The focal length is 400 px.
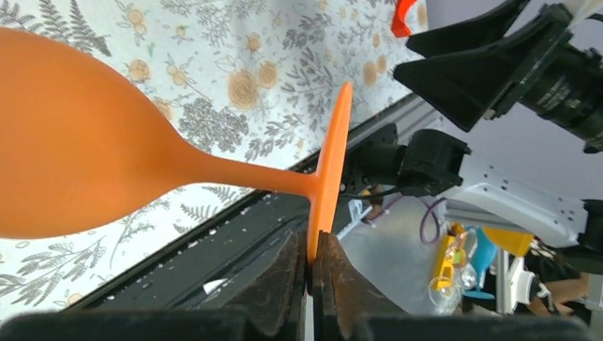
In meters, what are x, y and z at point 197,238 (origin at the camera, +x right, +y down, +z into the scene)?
(-0.105, 0.069, 0.413)

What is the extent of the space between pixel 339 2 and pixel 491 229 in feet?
1.969

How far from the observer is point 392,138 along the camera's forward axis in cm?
67.3

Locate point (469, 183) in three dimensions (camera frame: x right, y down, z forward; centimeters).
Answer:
(22.1, 1.7, 51.9)

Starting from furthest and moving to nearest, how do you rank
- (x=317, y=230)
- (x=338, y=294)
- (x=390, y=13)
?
(x=390, y=13)
(x=317, y=230)
(x=338, y=294)

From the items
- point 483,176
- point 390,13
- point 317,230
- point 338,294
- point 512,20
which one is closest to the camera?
point 338,294

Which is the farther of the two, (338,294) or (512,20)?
(512,20)

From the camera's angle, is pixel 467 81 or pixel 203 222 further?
pixel 203 222

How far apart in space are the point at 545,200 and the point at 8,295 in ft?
1.924

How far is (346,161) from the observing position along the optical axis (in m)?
0.585

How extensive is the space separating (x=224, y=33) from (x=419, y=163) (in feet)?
0.934

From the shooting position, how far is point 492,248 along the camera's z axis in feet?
3.142

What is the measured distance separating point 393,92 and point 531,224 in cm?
30.5

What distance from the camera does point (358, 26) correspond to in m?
0.597

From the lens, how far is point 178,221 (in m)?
0.393

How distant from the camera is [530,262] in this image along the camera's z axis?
148.1cm

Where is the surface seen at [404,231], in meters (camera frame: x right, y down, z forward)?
(0.199, 0.118, 0.761)

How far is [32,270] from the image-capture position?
0.302 metres

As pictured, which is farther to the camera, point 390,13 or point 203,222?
point 390,13

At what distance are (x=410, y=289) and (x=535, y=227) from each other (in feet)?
1.106

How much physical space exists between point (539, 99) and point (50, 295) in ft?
1.380

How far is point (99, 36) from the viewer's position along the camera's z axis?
1.078 feet

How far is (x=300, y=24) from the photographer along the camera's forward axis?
0.502 meters
